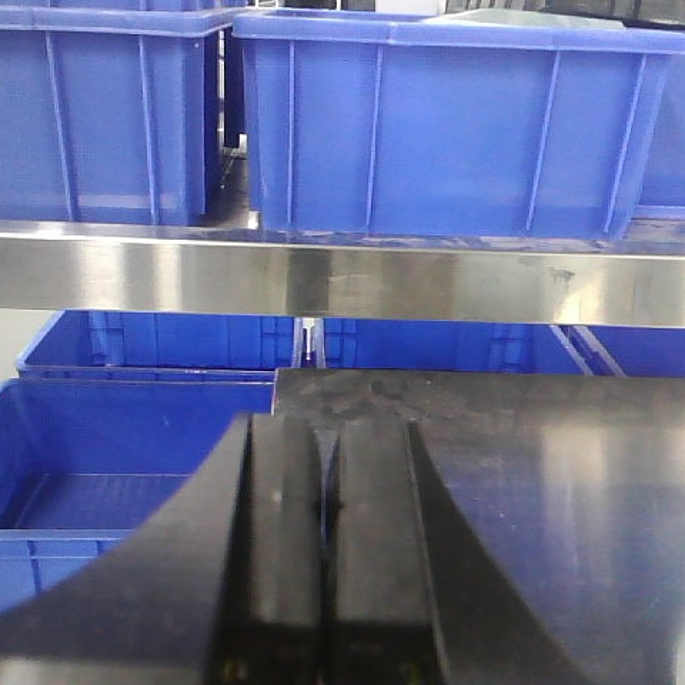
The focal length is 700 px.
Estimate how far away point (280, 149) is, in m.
0.560
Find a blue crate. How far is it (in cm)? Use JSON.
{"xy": [475, 129], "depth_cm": 55.5}
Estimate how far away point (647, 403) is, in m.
0.532
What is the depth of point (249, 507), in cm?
9.3
